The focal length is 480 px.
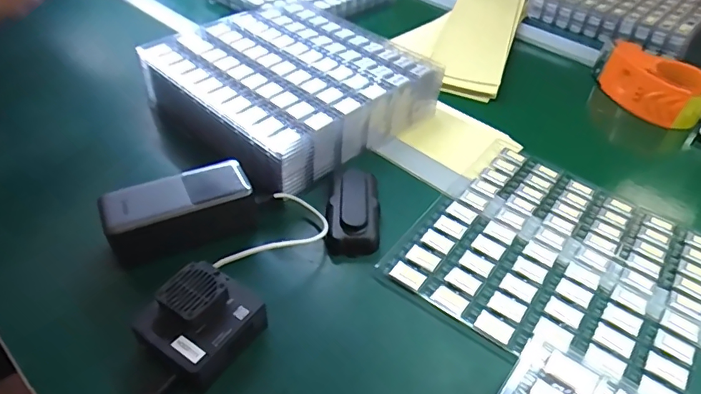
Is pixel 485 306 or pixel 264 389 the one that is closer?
pixel 264 389

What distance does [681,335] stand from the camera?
1.299 feet

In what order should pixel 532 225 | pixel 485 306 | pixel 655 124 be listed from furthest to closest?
pixel 655 124, pixel 532 225, pixel 485 306

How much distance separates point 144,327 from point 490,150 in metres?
0.417

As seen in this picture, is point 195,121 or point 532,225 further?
point 195,121

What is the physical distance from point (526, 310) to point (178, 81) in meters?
0.436

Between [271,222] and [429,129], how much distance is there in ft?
0.823

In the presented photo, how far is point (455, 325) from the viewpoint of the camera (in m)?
0.399

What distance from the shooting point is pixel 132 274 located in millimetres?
453

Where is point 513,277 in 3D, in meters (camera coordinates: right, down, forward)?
(0.151, 0.074, 0.436)

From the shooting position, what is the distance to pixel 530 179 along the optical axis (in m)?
0.543

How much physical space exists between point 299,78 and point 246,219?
0.594ft

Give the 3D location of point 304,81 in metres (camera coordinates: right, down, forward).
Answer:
(-0.052, -0.130, 0.542)

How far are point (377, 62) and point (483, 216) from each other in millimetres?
236

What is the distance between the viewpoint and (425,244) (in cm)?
45.9

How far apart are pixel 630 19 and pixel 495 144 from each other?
0.425 metres

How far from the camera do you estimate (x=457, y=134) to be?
2.029ft

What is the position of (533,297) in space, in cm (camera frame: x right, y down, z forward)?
(16.4, 9.0, 42.1)

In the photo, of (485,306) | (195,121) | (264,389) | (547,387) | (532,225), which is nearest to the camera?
(547,387)

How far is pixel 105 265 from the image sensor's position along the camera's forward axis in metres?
0.439

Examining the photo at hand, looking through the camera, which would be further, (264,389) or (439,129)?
(439,129)

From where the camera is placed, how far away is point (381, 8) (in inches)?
35.29

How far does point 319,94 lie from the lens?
20.75 inches
